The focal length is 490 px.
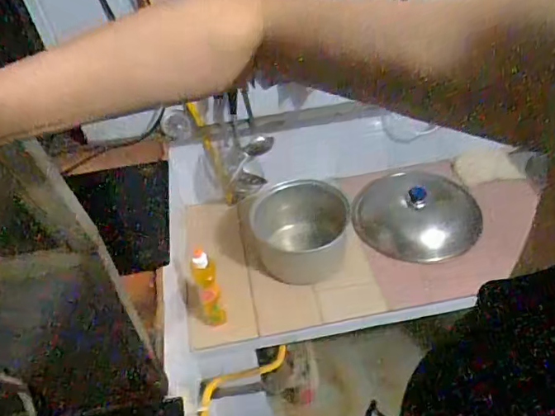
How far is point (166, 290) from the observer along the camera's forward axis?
1.120 meters

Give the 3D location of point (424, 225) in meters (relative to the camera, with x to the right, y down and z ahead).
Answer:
(0.360, 0.044, 1.209)

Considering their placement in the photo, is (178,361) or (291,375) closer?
(178,361)

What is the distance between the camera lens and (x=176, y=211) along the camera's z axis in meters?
1.280

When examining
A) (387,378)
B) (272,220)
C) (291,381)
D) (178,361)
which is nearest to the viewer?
(178,361)

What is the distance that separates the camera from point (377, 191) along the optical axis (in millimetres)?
1245

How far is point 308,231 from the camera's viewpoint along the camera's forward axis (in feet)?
4.014

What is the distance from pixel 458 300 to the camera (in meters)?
1.116

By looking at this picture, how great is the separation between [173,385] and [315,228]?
492mm

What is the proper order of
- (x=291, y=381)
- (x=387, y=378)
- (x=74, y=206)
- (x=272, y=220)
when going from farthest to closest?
(x=387, y=378), (x=291, y=381), (x=272, y=220), (x=74, y=206)

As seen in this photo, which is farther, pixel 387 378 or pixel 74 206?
pixel 387 378

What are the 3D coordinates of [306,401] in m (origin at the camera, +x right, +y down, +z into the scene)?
(0.095, 0.629, 1.599)

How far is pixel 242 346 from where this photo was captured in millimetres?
1116

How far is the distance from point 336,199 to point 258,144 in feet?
0.781

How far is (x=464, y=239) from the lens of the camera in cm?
118.1

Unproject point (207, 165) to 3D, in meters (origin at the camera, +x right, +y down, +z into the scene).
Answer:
(-0.183, -0.112, 1.290)

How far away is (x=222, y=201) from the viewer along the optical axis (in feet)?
4.339

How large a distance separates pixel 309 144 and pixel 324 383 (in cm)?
81.4

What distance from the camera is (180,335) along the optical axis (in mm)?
1085

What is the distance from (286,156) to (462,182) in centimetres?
44.7

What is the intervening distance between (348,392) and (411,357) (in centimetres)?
24.4

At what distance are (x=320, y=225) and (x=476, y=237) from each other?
0.371 metres

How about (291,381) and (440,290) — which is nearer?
(440,290)
